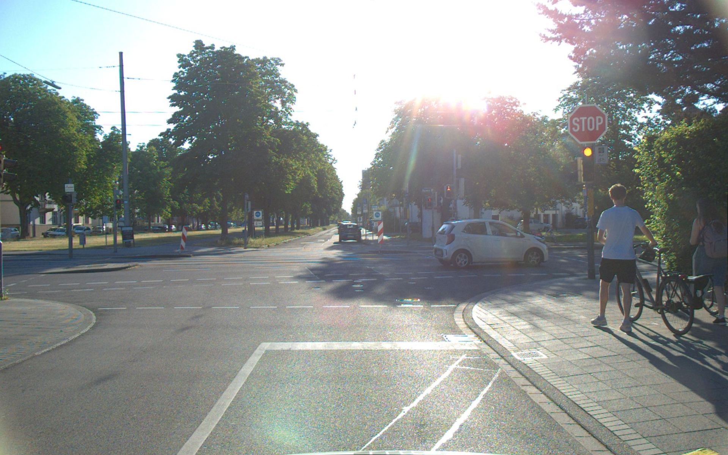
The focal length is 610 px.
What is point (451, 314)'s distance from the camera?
10415 millimetres

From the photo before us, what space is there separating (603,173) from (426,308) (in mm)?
30855

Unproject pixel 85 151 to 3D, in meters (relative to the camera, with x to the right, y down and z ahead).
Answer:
(-30.60, -7.35, 65.74)

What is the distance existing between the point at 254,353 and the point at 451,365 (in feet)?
7.65

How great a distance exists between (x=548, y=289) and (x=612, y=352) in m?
6.00

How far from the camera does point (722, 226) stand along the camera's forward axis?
8.09 meters

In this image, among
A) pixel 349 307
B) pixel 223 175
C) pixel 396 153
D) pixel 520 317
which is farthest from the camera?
pixel 396 153

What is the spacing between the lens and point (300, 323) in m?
9.41

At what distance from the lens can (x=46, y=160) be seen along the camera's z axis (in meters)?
60.3

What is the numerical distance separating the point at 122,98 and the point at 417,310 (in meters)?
33.0

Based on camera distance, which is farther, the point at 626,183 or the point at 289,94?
the point at 289,94

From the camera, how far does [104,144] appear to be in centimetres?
7199

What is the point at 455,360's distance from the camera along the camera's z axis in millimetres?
7139

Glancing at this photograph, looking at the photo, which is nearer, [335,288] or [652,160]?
[652,160]

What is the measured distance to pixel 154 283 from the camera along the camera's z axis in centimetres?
1588

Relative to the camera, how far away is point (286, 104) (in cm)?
5265

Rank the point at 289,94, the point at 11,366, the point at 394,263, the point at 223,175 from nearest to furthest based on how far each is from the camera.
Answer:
the point at 11,366
the point at 394,263
the point at 223,175
the point at 289,94

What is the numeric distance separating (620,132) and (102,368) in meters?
39.3

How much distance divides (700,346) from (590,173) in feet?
108

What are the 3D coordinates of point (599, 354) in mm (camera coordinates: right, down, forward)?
(2590, 1405, 6904)

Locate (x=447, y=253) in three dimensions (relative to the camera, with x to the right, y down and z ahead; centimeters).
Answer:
(237, 88, 1885)

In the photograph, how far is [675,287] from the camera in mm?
7733
